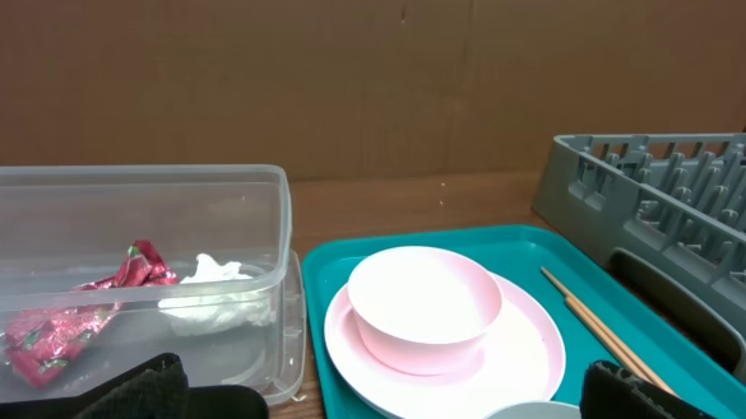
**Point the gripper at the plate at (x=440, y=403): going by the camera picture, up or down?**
Head down to aim at the plate at (x=440, y=403).

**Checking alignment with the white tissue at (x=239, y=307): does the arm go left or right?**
I'm going with left.

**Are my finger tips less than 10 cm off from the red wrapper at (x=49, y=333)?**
no

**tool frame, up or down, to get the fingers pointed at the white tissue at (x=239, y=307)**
Move down.

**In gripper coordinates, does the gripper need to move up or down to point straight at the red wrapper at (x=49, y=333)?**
Shift down.

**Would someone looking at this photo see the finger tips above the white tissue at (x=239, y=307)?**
No.

